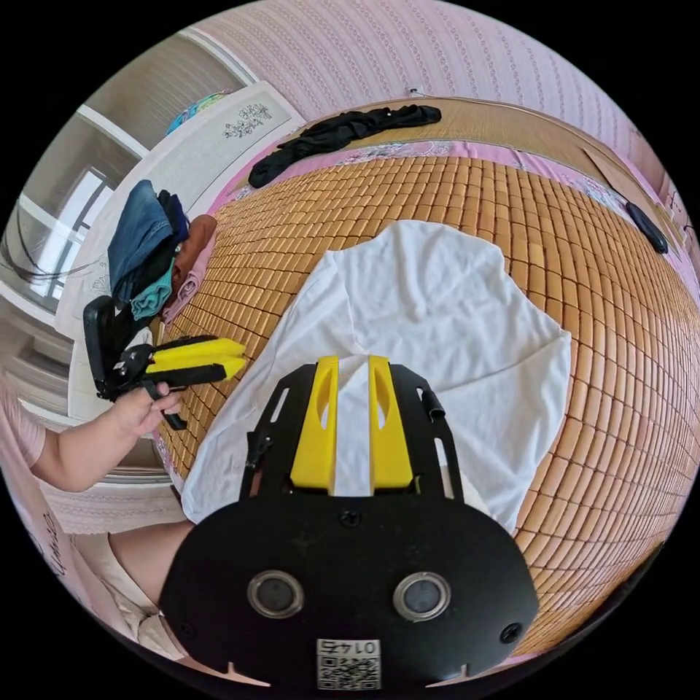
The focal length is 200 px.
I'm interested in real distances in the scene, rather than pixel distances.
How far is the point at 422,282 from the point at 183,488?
1.794 feet

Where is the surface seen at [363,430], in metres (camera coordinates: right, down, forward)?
(0.015, 0.073, 0.198)

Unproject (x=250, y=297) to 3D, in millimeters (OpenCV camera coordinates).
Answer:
(-174, -108, 330)

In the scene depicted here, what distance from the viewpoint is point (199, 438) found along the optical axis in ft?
0.979

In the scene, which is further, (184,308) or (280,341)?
(184,308)

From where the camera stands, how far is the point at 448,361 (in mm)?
186

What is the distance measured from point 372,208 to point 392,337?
9.11 inches

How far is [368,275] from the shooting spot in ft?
0.791

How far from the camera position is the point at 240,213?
19.83 inches

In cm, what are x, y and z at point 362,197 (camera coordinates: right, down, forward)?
(2.5, -29.0, 30.3)

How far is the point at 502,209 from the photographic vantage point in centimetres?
19.5

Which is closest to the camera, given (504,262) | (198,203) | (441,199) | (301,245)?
(504,262)

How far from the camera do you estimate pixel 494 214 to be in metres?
0.199

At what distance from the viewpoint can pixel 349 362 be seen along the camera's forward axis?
0.222m

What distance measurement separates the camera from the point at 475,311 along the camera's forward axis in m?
0.184

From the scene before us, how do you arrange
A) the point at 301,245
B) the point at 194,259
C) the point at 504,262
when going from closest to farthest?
1. the point at 504,262
2. the point at 301,245
3. the point at 194,259

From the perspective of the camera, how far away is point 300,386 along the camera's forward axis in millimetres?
93

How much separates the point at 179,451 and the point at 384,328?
480 millimetres

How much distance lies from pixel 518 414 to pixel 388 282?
0.647 ft

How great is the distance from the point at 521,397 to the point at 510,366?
0.032 meters

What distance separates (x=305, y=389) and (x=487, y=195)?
0.369 m

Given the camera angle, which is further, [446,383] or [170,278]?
[170,278]

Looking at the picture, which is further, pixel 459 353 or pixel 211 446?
pixel 211 446
